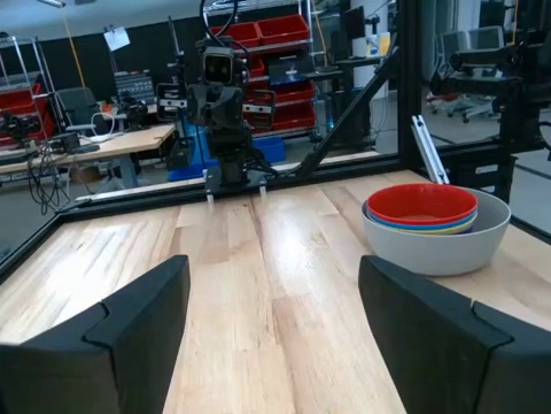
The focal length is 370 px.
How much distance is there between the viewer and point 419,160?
796mm

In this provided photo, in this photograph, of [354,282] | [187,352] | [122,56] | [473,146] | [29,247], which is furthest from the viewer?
[122,56]

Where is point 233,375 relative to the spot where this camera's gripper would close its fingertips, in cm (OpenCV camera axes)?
(-3.7, 12.7, 21.2)

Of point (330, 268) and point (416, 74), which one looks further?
point (416, 74)

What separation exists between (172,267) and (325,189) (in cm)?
67.2

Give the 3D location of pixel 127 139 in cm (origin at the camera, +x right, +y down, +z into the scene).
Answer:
(-99.3, -45.1, 242.3)

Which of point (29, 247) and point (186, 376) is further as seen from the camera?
point (29, 247)

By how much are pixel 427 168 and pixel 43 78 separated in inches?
171.73

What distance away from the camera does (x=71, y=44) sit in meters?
3.77

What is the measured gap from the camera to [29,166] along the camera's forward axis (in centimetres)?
207.3

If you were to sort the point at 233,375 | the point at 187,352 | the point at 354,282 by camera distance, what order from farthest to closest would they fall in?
the point at 354,282 > the point at 187,352 > the point at 233,375

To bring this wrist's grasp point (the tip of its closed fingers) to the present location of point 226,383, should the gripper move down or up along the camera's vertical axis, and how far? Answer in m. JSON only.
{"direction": "down", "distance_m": 0.131}

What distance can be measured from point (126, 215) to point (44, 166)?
1721 mm

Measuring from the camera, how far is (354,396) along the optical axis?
292 millimetres

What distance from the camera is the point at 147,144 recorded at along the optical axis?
2167mm

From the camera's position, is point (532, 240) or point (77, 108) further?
point (77, 108)

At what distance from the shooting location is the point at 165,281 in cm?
8.5

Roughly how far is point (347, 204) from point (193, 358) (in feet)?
1.33

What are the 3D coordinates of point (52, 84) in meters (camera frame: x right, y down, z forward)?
(-2.444, -1.341, 3.857)

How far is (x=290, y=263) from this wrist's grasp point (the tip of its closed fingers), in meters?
0.39

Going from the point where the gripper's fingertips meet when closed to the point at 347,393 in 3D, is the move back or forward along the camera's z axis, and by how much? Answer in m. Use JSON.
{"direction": "forward", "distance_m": 0.184}

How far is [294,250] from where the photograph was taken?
0.53 metres

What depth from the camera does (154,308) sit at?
75 millimetres

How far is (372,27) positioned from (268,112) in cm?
388.8

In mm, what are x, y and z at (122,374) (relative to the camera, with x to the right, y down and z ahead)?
(-26, 28, 61)

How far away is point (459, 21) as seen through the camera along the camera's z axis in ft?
14.24

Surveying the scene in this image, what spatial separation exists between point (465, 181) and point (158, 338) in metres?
0.88
